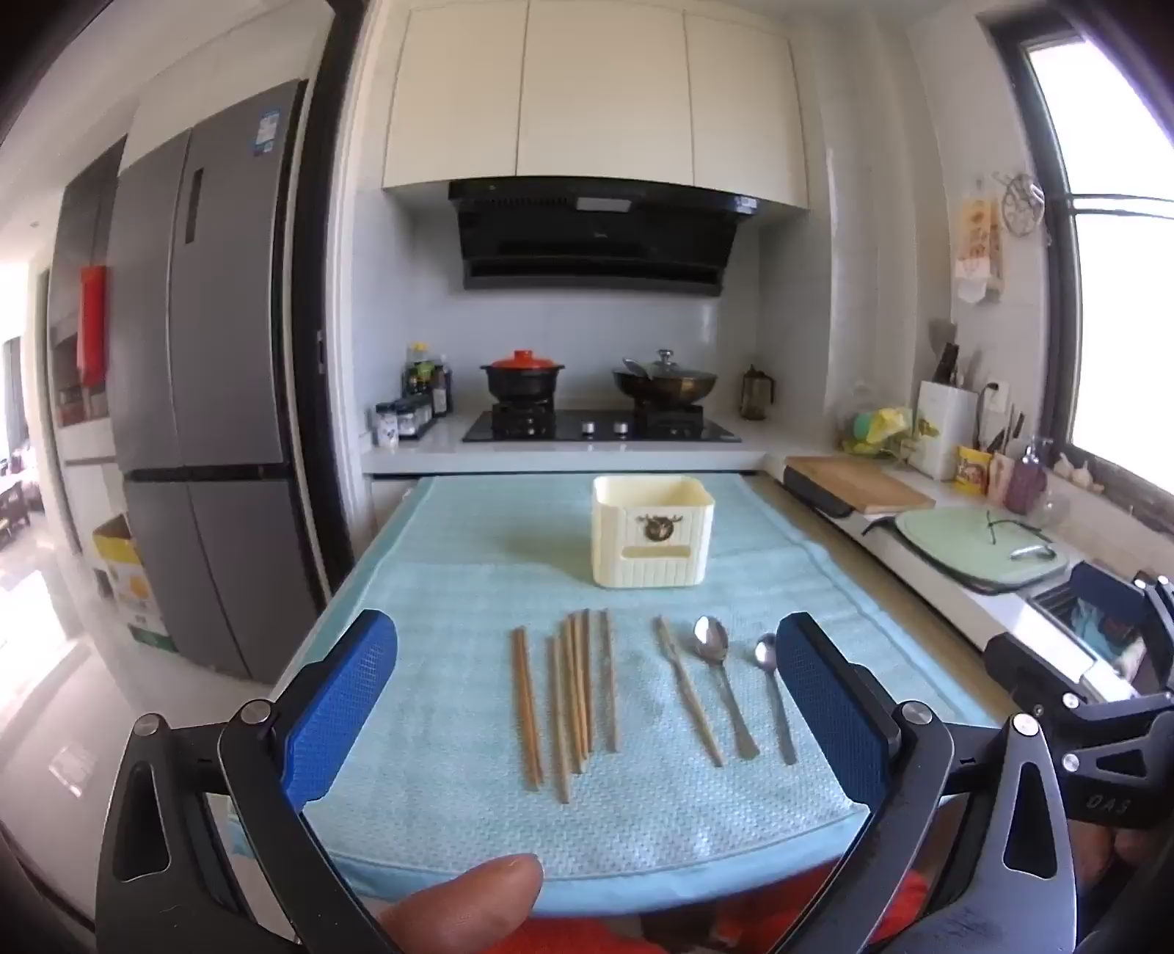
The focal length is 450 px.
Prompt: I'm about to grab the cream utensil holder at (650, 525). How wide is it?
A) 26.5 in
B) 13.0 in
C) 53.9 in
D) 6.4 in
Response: D)

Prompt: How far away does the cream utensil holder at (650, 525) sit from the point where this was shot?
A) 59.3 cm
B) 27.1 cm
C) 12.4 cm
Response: A)

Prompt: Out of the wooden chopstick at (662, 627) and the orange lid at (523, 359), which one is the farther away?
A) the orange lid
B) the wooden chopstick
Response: A)

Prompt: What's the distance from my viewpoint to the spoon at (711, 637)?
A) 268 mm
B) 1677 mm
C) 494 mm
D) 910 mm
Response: C)

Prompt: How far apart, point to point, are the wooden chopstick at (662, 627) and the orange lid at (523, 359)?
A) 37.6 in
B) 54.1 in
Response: A)

